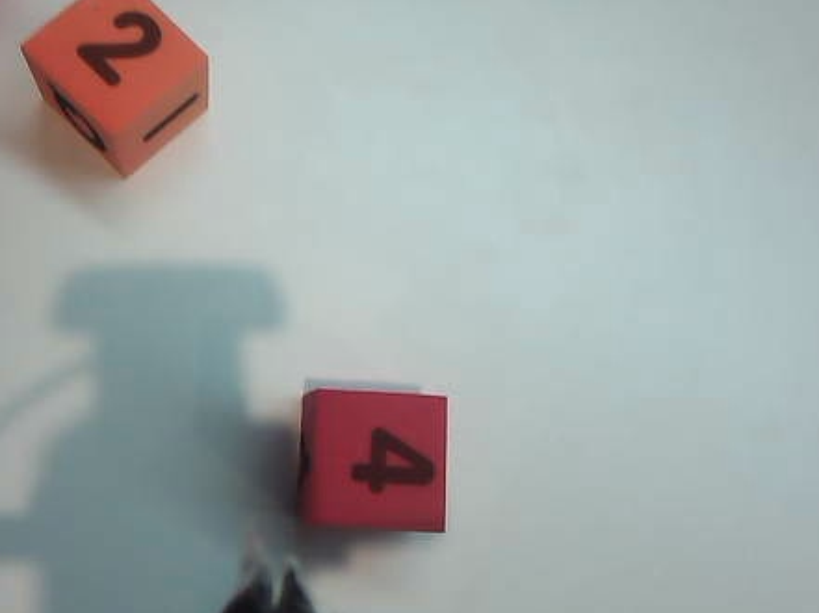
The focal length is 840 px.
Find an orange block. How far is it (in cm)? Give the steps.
Position in the image: (112, 64)
Edges: (61, 12), (180, 130)
Span in pixels = √((180 − 61)² + (130 − 12)²) = 168 px
True span ≈ 6.6 cm
Depth = focal length × true span / span in pixels = 840 × 6.6 / 168 = 33.0 cm
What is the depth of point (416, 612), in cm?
35.3
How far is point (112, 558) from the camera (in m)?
0.337
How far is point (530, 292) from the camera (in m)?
0.393
